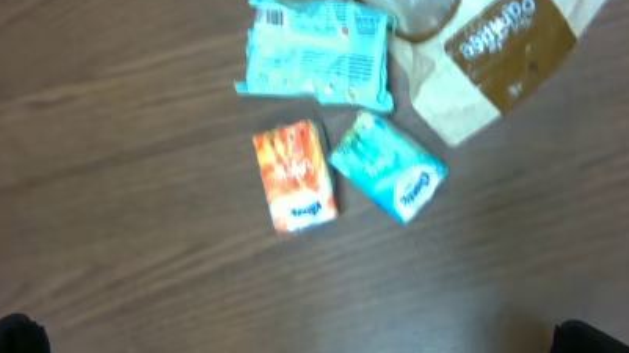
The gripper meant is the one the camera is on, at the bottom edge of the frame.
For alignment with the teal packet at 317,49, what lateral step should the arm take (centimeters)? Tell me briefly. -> Should be 0.5 cm right.
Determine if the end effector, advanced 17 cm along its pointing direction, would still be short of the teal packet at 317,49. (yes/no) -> Yes
